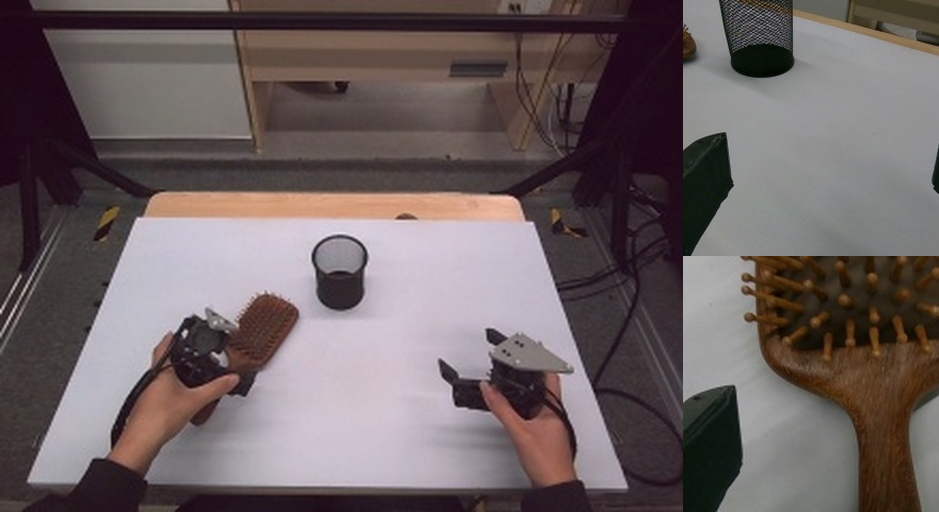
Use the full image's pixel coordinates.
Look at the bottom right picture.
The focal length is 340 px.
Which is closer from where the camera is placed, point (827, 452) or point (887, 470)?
point (887, 470)

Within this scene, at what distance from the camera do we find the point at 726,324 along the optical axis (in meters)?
0.14

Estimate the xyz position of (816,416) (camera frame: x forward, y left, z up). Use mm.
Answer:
(131, -3, -12)

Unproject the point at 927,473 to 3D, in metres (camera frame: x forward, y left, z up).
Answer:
(0.120, -0.042, -0.032)

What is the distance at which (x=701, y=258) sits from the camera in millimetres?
154

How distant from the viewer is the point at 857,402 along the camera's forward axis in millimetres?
113

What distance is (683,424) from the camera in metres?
0.07

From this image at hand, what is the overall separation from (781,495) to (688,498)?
5.9 cm

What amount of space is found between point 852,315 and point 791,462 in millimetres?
60

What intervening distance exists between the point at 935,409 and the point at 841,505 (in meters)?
0.05

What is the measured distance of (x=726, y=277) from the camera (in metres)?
0.15

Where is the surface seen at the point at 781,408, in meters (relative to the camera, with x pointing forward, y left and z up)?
(0.134, 0.011, -0.009)

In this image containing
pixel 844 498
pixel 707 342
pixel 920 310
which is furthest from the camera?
pixel 707 342

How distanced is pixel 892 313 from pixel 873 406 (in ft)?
0.10

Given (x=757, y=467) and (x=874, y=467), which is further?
(x=757, y=467)

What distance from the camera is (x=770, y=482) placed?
12.8 cm

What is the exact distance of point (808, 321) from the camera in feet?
0.35

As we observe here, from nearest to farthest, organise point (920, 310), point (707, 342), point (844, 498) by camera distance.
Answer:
point (920, 310)
point (844, 498)
point (707, 342)

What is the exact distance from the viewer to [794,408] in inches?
5.23

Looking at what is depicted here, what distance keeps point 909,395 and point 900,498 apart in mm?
33

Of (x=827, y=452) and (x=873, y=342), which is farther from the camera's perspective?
(x=827, y=452)

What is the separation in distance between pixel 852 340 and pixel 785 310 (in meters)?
0.02

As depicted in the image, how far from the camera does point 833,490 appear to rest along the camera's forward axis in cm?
12.4
